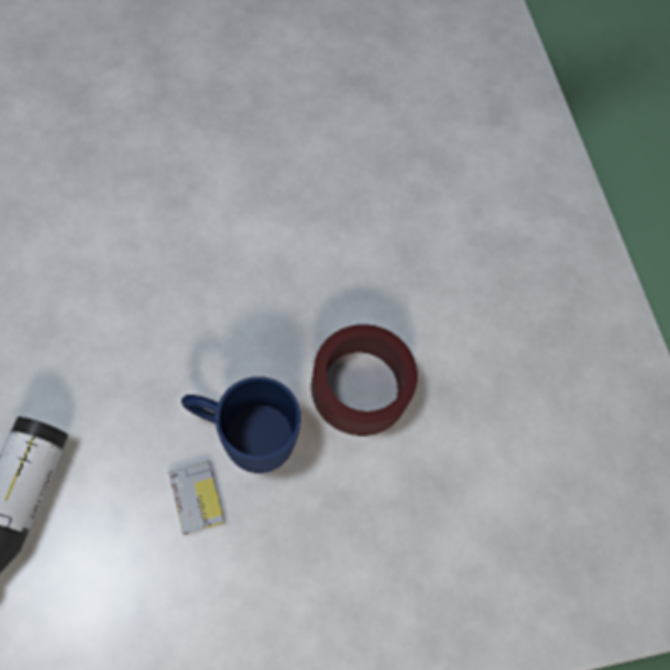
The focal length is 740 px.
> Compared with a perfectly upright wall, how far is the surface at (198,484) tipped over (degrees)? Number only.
90
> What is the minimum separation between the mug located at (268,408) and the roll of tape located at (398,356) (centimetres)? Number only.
2.6
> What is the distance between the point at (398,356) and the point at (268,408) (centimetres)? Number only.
13.9
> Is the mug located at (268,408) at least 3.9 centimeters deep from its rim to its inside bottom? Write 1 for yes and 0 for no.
1
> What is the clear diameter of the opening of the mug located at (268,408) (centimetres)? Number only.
7.0
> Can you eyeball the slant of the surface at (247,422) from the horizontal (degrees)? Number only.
1
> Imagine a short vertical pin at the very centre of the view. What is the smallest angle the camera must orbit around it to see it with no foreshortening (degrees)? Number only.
68
